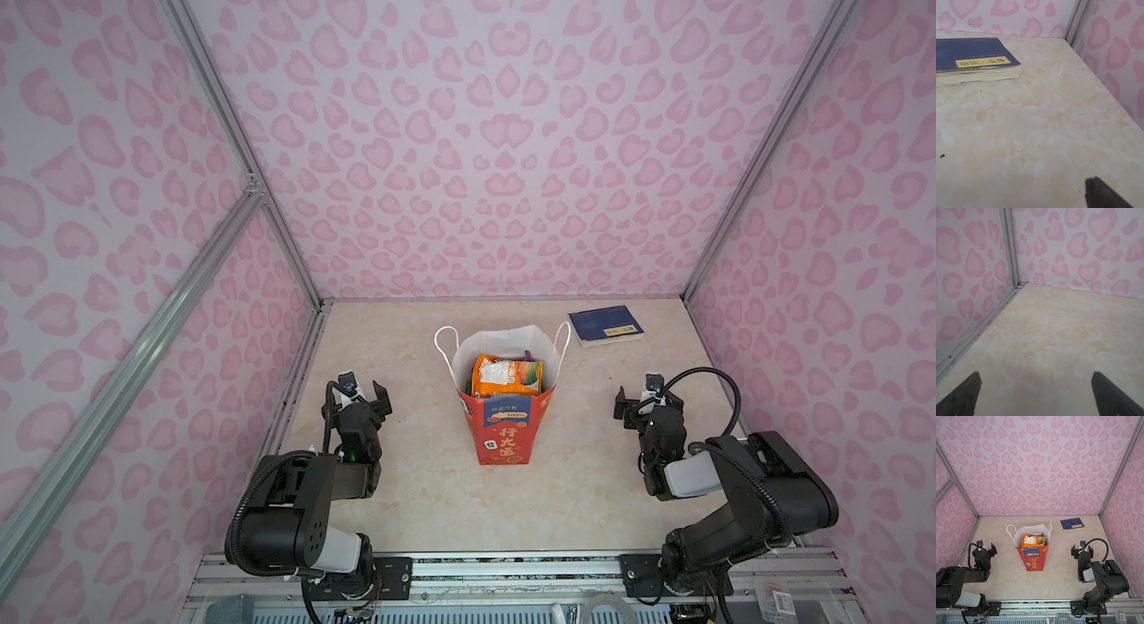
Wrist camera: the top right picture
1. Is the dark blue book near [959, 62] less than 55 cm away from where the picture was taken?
Yep
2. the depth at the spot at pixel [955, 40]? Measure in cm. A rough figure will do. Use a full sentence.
Measured from the camera, the spot at pixel [955, 40] is 33 cm away.
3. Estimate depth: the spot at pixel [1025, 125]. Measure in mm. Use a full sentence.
Measured from the camera, the spot at pixel [1025, 125] is 254 mm away.
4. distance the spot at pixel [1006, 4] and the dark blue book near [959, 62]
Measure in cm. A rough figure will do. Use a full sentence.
As the crow flies, the spot at pixel [1006, 4] to the dark blue book near [959, 62] is 22 cm.
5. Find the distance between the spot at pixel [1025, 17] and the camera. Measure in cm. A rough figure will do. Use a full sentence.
The range from the camera to the spot at pixel [1025, 17] is 46 cm.
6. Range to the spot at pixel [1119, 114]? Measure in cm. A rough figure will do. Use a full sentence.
In this image, the depth of the spot at pixel [1119, 114] is roughly 33 cm.
